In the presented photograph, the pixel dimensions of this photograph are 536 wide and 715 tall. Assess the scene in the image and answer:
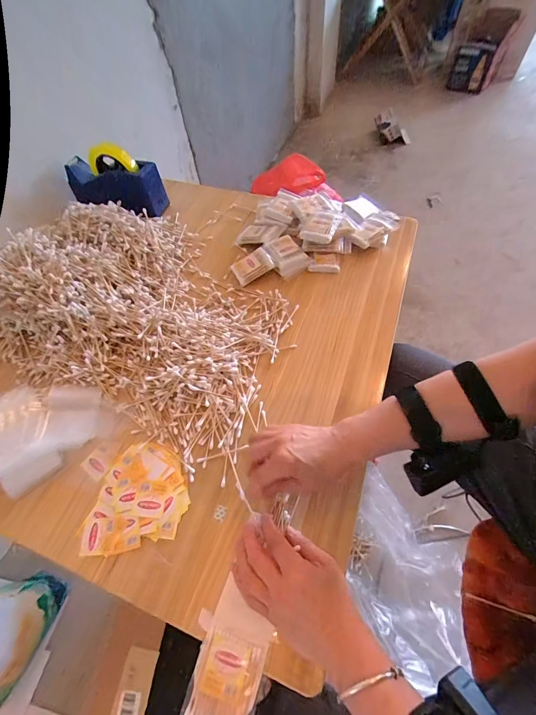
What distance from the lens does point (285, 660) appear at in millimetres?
323

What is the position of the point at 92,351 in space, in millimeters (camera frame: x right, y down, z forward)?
(-287, -10, 517)

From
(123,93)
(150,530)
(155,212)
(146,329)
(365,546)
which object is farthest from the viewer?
(123,93)

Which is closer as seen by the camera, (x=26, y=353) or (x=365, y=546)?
(x=26, y=353)

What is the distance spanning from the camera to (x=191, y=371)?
0.48 metres

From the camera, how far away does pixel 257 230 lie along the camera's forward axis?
0.69 m

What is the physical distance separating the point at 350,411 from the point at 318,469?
0.17m

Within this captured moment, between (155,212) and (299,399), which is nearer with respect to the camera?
(299,399)

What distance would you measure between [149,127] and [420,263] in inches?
45.89

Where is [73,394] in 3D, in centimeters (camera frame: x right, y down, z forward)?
(-30.0, 5.6, 48.7)

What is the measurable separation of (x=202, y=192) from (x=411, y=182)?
1.29m

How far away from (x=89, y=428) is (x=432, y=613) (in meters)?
0.80

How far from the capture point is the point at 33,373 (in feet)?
1.74

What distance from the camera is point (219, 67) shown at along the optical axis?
121.3 cm

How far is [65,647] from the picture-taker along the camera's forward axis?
872mm

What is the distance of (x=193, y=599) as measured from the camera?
0.36m

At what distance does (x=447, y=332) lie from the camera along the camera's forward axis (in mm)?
1196

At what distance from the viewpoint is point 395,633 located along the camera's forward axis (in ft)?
2.12

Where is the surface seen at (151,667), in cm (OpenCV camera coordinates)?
(-19.2, 51.1, 51.5)

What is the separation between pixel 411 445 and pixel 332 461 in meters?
0.09

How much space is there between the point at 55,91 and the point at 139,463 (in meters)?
1.35

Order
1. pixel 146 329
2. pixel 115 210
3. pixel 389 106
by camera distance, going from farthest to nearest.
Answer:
pixel 389 106, pixel 115 210, pixel 146 329

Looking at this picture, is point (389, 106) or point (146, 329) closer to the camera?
point (146, 329)
